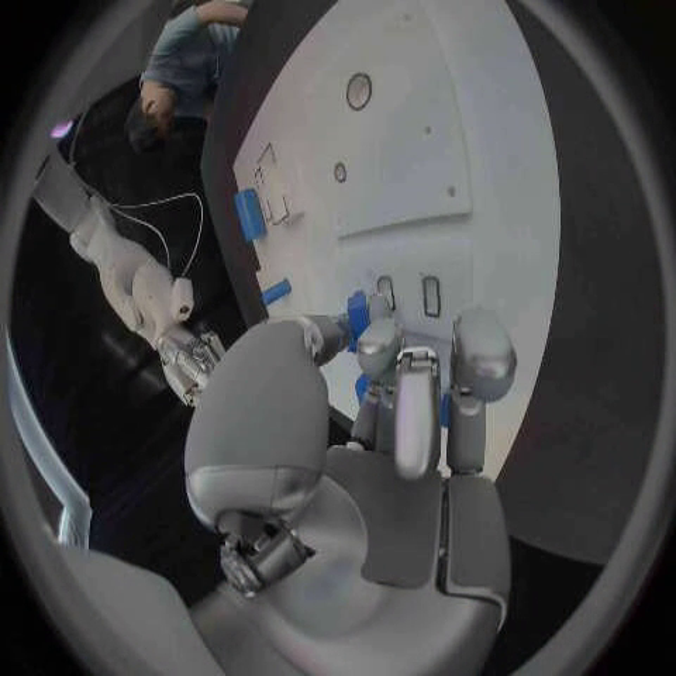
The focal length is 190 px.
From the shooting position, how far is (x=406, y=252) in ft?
0.401

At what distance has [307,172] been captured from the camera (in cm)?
15.0

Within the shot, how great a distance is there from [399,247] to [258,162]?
18.1 cm

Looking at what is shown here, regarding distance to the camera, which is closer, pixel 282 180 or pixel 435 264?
pixel 435 264

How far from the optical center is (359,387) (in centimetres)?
21.8

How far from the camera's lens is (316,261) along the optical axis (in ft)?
0.654

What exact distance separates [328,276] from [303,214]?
0.198 ft

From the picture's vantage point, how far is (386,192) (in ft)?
0.363

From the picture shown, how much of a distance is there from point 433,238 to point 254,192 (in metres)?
0.244

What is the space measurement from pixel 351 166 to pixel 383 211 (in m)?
0.038

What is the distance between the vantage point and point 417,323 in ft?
0.451

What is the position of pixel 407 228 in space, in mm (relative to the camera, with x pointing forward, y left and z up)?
(119, -46, 60)

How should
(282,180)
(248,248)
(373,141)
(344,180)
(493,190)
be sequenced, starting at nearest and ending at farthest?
(493,190) < (373,141) < (344,180) < (282,180) < (248,248)

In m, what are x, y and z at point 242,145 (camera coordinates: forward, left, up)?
(0.209, 0.148, 0.232)

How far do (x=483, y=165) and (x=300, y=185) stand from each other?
0.157m

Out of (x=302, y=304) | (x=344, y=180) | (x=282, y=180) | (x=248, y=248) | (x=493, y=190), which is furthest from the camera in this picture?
(x=248, y=248)

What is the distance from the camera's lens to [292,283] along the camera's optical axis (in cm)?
25.3

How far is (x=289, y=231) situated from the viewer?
0.213 meters

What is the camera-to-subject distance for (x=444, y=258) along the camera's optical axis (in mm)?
105

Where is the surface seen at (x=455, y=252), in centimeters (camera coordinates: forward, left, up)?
(9.9, -6.9, 4.1)

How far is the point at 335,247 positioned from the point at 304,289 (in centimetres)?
8.0

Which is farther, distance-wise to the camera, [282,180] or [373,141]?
[282,180]

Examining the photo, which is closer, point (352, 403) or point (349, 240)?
point (349, 240)
